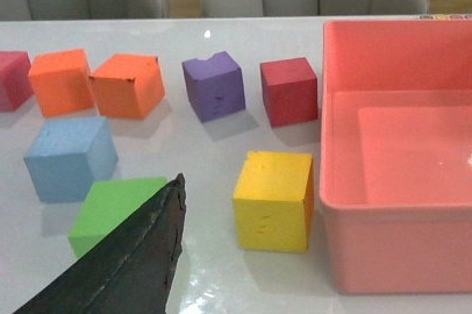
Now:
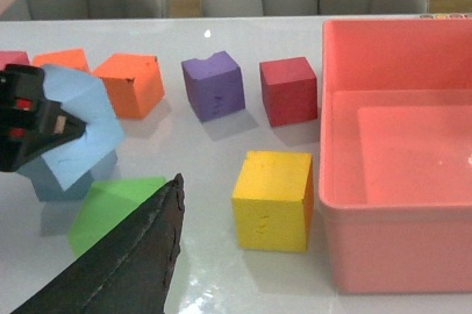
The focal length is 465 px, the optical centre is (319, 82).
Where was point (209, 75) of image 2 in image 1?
[210, 75]
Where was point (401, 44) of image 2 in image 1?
[401, 45]
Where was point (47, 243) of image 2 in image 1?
[48, 243]
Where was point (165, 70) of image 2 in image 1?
[166, 70]
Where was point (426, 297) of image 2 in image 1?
[426, 297]
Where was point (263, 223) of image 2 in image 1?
[263, 224]
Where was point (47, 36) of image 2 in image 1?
[47, 36]
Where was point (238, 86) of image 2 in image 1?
[239, 87]
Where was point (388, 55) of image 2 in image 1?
[389, 55]
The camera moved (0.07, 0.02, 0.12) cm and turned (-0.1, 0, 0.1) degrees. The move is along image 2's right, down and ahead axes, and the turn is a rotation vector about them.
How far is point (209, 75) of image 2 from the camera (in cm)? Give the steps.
Match in image 1: (210, 75)
Lens distortion: small
With the camera's turn undone = (210, 75) rotated by (0.1, 0, -0.1) degrees = (210, 74)
Parallax in x = 210 - 209 = 1 px, too small to triangulate
Depth ≈ 56.0 cm
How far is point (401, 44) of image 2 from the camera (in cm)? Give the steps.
Match in image 1: (401, 45)
Lens distortion: small
With the camera's turn undone = (401, 45) rotated by (0.1, 0, -0.1) degrees = (401, 44)
Parallax in x = 401 - 401 = 0 px, too small to triangulate
Depth ≈ 60.2 cm
